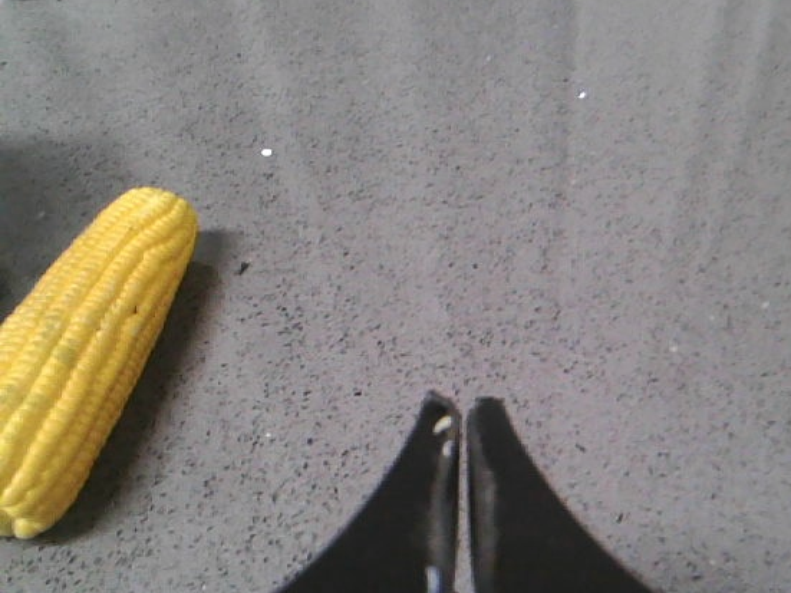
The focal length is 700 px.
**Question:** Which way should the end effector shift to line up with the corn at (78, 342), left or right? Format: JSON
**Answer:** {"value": "left"}

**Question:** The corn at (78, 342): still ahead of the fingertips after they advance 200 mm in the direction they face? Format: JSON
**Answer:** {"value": false}

